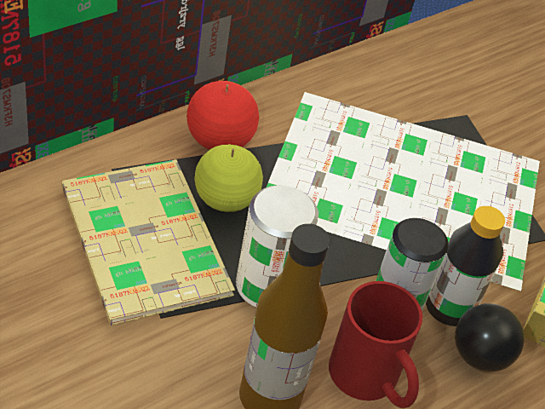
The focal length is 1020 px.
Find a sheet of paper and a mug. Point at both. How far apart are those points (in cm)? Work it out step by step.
Sheet of paper: at (403, 178), depth ≈ 117.6 cm
Mug: at (371, 357), depth ≈ 91.8 cm
Gap in the image plane ≈ 17.9 cm
Depth gap = 117.6 − 91.8 = 25.8 cm
Distance = √(gap in the image plane² + depth gap²) = √(17.9² + 25.8²) = 31.4 cm
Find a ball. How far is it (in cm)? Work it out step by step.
Location: (489, 337)
Edge pixels: (458, 322), (520, 353)
Apparent size = √((520 − 458)² + (353 − 322)²) = 69 px
True size ≈ 6.5 cm
Distance from the camera = focal length × true size ÷ apparent size = 1020 × 6.5 ÷ 69 = 96.1 cm
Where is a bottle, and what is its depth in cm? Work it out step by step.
Location: (288, 326)
Edge pixels: (256, 311), (324, 326)
Apparent size = √((324 − 256)² + (326 − 311)²) = 70 px
True size ≈ 5.8 cm
Distance from the camera = focal length × true size ÷ apparent size = 1020 × 5.8 ÷ 70 = 84.5 cm
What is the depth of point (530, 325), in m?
1.032
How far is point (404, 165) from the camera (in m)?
1.190
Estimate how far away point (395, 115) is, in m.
1.250
